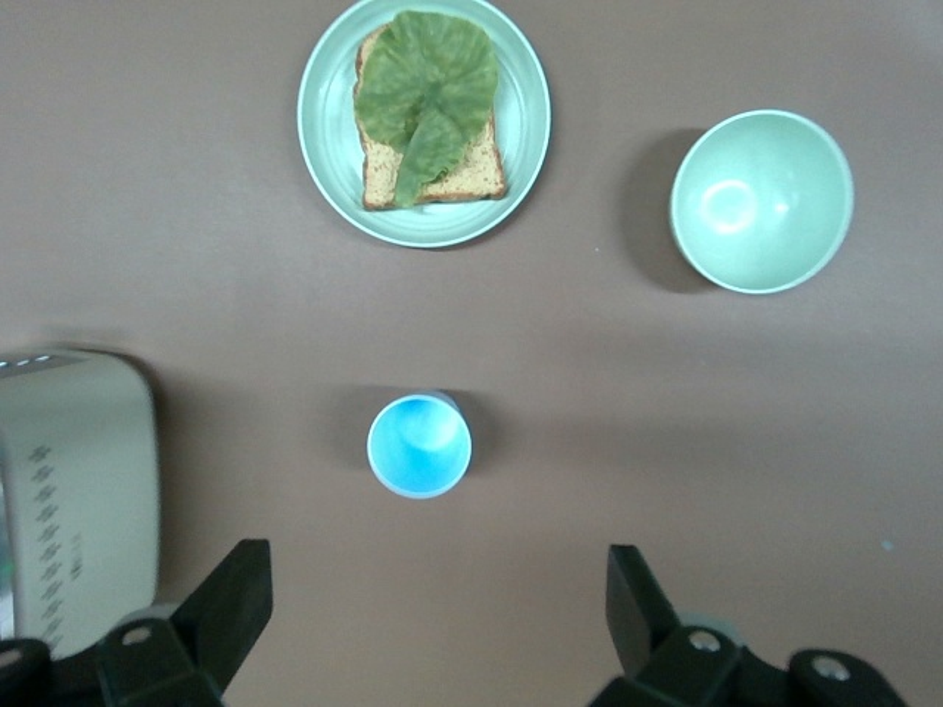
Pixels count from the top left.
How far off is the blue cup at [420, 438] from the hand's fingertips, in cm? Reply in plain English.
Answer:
The gap is 33.8 cm.
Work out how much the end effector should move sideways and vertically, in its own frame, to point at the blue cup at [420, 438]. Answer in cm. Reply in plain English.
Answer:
Go 3.9 cm left and 3.6 cm down.
